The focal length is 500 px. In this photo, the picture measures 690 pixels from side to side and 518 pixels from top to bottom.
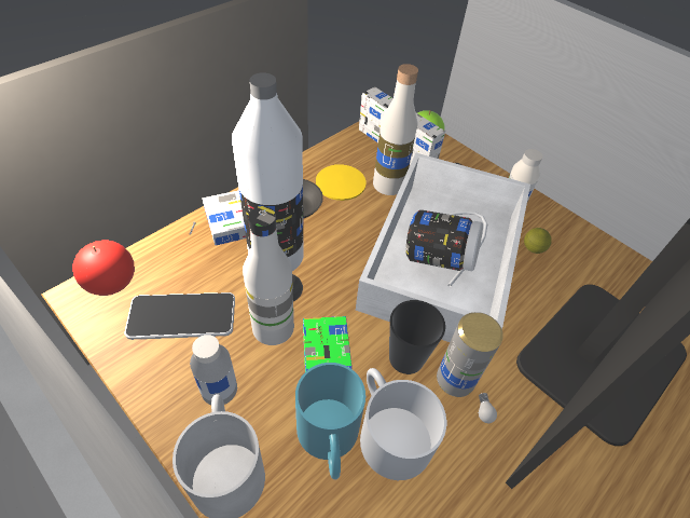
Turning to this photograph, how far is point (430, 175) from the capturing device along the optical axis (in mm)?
891

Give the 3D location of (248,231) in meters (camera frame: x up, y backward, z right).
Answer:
(0.040, -0.728, -0.140)

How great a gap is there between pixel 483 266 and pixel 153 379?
1.719 feet

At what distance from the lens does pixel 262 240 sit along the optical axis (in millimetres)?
556

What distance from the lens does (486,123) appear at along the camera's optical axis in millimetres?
1224

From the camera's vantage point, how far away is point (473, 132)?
1.266 metres

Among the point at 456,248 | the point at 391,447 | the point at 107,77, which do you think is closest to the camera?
the point at 391,447

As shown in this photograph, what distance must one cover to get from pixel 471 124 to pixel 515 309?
642 mm

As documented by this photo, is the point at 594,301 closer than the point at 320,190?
Yes

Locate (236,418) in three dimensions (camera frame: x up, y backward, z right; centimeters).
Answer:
(-17.1, -54.0, -11.6)

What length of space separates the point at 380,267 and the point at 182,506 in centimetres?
79.1

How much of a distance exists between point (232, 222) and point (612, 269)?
631mm

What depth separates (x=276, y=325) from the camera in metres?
0.669

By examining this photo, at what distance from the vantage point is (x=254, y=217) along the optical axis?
1.791 feet

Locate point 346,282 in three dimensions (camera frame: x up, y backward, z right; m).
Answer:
(-0.036, -0.785, 0.003)

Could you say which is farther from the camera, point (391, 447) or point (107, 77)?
point (107, 77)

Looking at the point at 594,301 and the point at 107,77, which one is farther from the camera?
the point at 107,77

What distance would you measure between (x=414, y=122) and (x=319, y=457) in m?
0.521

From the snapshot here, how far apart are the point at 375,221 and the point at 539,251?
275 millimetres

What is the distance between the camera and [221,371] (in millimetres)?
591

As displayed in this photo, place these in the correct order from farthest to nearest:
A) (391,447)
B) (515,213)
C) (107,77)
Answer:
1. (107,77)
2. (515,213)
3. (391,447)

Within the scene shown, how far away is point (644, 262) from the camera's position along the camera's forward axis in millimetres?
846

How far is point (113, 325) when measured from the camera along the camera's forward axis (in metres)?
0.714
